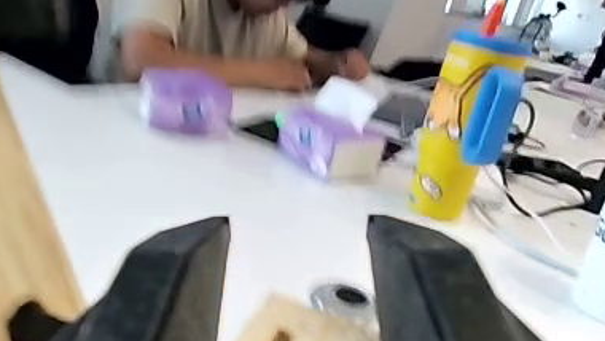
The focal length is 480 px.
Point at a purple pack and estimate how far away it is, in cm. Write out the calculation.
Location: (187, 102)
Endpoints: (143, 100), (232, 104)
Apparent size = √((232 - 143)² + (104 - 100)²) = 89 px
Physical size ≈ 12.4 cm
Depth = focal length · physical size / apparent size = 480 · 12.4 / 89 = 66.9 cm
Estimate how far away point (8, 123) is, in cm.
12.1
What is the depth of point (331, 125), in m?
0.628
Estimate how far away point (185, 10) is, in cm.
100.3
